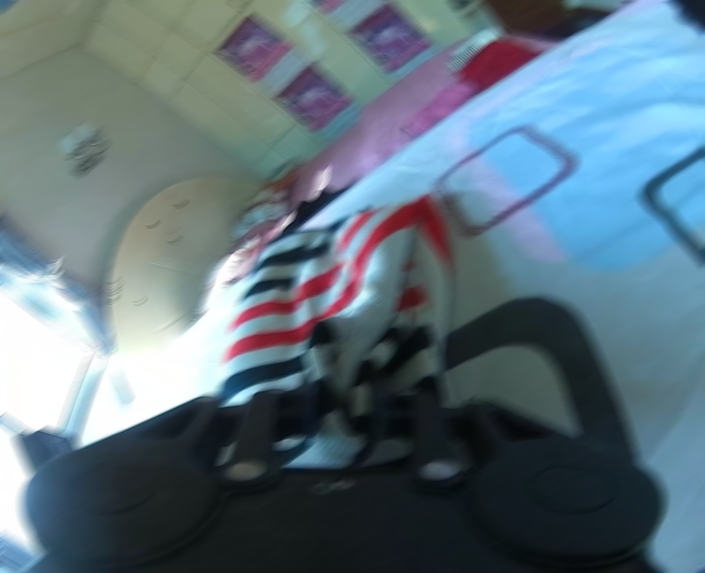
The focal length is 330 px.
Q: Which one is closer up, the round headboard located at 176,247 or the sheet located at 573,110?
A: The sheet.
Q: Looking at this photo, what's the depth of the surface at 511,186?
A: 0.21 meters.
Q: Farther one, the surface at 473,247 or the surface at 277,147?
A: The surface at 277,147.
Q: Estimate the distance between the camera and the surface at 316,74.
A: 1.91 meters.
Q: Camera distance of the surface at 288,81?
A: 1.94 meters.
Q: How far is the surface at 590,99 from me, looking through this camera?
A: 0.18 meters.
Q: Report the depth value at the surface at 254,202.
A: 1.79 meters.
